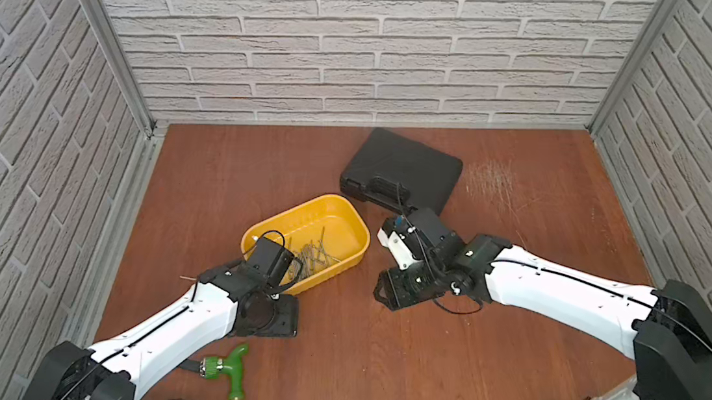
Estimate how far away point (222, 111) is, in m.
1.240
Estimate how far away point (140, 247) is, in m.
1.008
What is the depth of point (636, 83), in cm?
110.9
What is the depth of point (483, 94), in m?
1.198
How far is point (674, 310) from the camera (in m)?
0.488
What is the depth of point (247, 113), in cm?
124.4
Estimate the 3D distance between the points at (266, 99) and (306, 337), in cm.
61.1
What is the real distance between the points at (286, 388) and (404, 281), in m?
0.299
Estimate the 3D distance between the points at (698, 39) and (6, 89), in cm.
124.1
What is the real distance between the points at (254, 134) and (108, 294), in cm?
49.9
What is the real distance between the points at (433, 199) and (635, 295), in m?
0.547
